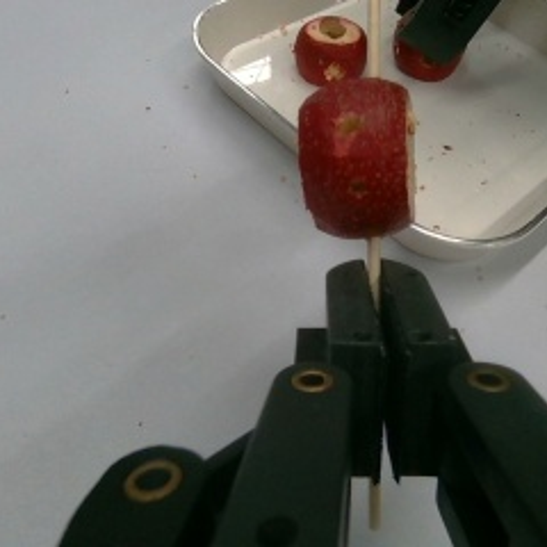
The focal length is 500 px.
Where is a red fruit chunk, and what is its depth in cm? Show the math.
Position in the image: (358, 158)
Endpoints: (355, 78), (355, 238)
Span in the image = 238 - 78 = 160 px
Actual span ≈ 2.5 cm
Distance from the camera = focal length * actual span / span in the image = 500 * 2.5 / 160 = 7.8 cm
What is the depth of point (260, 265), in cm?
15.4
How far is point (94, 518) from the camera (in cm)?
4.9
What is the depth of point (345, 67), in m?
0.191
